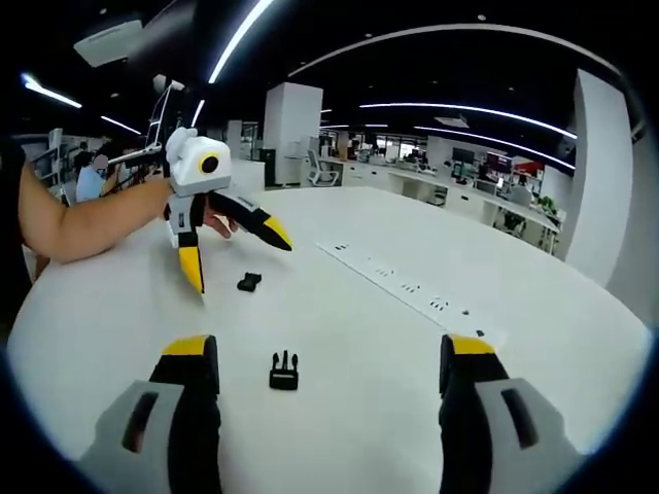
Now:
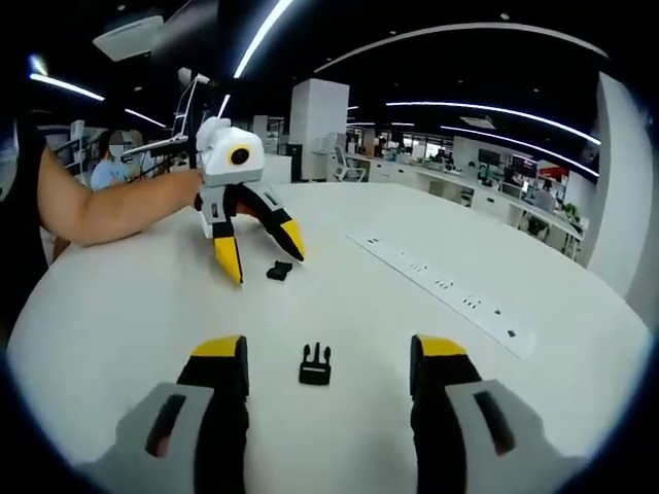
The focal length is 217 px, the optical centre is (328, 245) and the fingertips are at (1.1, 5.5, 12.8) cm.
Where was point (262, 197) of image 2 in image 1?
[237, 200]
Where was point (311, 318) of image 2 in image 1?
[279, 327]
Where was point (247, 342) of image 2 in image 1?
[216, 341]
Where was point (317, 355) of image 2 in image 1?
[286, 362]
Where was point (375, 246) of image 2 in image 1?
[342, 253]
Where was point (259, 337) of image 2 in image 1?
[232, 346]
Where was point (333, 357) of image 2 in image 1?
[300, 364]
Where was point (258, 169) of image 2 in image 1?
[227, 176]
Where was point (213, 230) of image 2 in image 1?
[179, 239]
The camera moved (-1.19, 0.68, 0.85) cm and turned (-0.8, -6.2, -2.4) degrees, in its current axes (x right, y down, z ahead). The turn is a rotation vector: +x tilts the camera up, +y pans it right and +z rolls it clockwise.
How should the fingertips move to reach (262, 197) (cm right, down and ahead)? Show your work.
Same point in image 1: (237, 200)
Lens distortion: small
Without the rotation = (237, 200) rotated by (0.8, 6.2, 2.4) degrees = (265, 195)
Disparity in x = 265 − 262 = 3 px, too small to triangulate
Estimated depth ≈ 24.6 cm
Right of the camera ≈ -8.0 cm
Down from the camera ≈ -5.8 cm
From the fingertips = (right, down, depth) − fingertips = (-8.0, -5.8, 24.6) − (1.1, 5.5, 12.8) = (-9.1, -11.3, 11.8) cm
Between the fingers? no
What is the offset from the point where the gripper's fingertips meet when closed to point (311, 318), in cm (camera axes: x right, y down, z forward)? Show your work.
Same point in image 1: (279, 327)
Lens distortion: too large to triangulate
Estimated depth ≈ 17.3 cm
Right of the camera ≈ -1.4 cm
Down from the camera ≈ 6.0 cm
From the fingertips = (right, down, depth) − fingertips = (-1.4, 6.0, 17.3) − (1.1, 5.5, 12.8) = (-2.5, 0.5, 4.5) cm
Between the fingers? no
